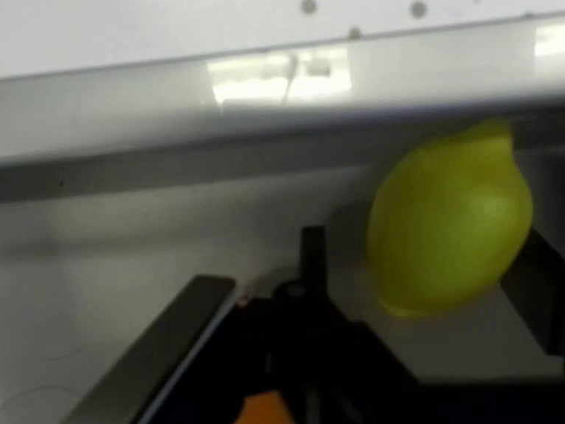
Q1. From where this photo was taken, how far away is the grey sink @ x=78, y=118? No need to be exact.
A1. 109 millimetres from the camera.

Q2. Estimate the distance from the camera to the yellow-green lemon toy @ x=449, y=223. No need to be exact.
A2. Looks like 124 millimetres.

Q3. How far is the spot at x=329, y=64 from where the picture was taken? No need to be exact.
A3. Roughly 100 millimetres from the viewpoint.

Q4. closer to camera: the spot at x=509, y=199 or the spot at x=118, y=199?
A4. It looks like the spot at x=509, y=199 is nearer.

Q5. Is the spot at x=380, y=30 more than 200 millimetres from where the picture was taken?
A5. no

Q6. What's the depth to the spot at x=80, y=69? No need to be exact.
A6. The camera is 105 millimetres from the spot at x=80, y=69.

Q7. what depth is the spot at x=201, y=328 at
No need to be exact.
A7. 107 millimetres or so.

